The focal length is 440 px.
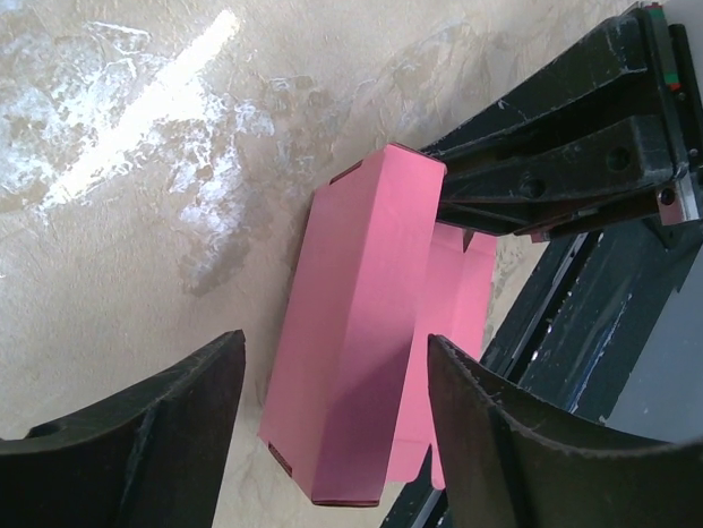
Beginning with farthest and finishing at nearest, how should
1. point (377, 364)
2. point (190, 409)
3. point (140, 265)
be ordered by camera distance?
point (140, 265), point (377, 364), point (190, 409)

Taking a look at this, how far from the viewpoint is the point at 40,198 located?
18.2 centimetres

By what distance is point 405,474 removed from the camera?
245 mm

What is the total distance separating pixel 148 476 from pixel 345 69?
8.64 inches

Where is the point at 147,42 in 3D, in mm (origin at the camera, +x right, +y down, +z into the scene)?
(-90, -98, 195)

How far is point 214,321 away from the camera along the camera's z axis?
219mm

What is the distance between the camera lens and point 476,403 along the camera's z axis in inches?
3.39

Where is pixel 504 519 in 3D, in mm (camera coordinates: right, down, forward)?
(24, 41, 69)

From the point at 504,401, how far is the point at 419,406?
18.4 centimetres

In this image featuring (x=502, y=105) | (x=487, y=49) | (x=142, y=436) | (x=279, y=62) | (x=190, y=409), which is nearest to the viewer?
(x=142, y=436)

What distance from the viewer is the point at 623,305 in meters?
0.367

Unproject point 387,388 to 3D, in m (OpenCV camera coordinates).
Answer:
(0.012, 0.042, 0.149)

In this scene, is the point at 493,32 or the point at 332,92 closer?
the point at 332,92

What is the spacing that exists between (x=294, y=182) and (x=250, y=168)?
0.024 meters

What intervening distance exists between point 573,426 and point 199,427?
3.08 inches

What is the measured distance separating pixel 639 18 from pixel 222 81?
17.2 centimetres

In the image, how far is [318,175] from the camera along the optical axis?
0.780ft

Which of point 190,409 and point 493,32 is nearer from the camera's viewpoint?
point 190,409

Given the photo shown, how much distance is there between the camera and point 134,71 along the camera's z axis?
194 mm

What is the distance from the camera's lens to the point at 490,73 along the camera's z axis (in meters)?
0.287

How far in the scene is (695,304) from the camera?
421 mm

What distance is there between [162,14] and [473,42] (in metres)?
0.184

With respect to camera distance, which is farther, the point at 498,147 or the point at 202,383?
the point at 498,147
